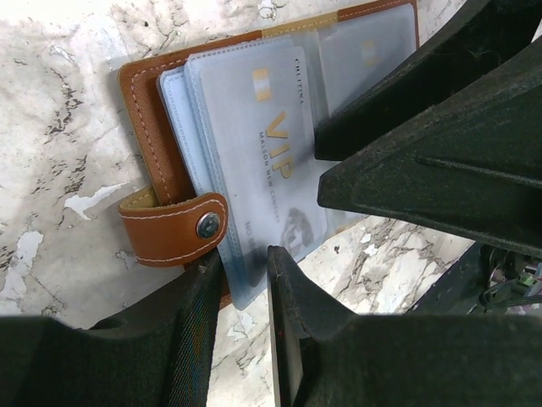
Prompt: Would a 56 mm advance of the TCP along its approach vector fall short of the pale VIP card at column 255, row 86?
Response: No

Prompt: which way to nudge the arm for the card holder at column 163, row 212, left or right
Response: Left

